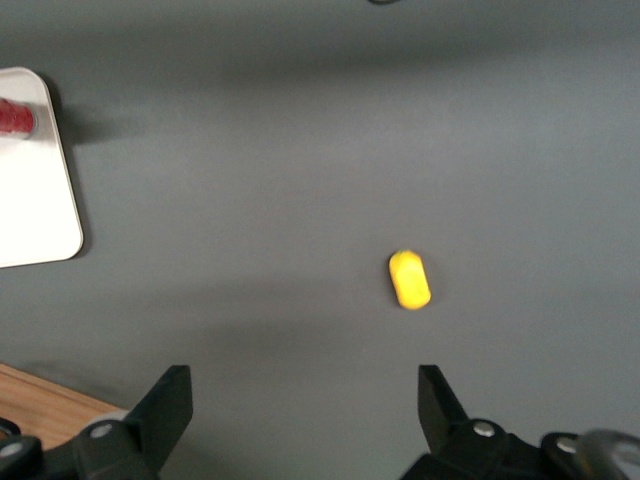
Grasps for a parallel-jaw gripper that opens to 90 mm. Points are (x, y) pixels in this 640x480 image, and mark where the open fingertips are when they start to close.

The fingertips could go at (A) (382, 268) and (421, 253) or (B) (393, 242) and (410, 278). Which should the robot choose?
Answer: A

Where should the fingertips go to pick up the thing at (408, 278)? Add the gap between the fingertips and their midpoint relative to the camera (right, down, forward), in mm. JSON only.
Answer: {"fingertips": [[385, 284], [429, 271]], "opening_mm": 64, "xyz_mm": [114, 52, 531]}

